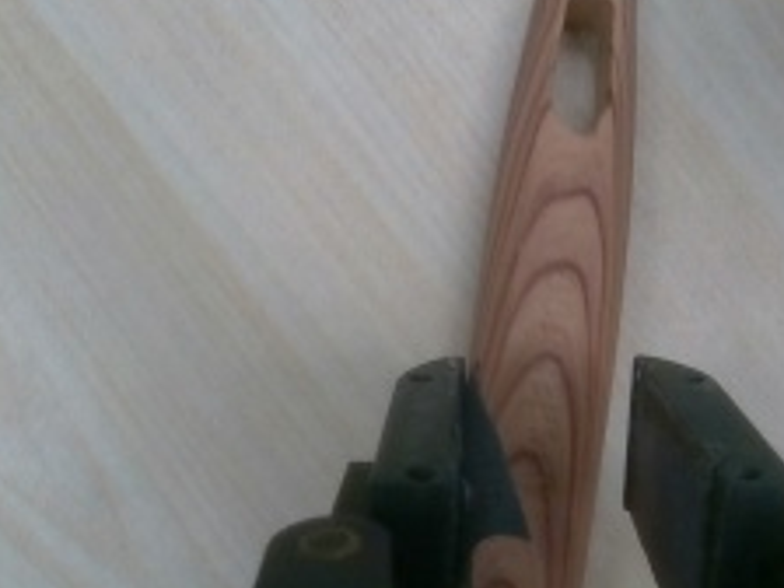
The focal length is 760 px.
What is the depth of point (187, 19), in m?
0.127
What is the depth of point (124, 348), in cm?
13.2
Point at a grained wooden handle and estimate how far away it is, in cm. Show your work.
Position in the image: (558, 218)
Edge pixels: (477, 327), (612, 344)
Size in the image = sqrt((612 - 477)^2 + (344 - 327)^2) = 136 px
Real size ≈ 2.3 cm
Depth = focal length * real size / size in the image = 760 * 2.3 / 136 = 12.9 cm
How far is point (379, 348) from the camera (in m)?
0.133
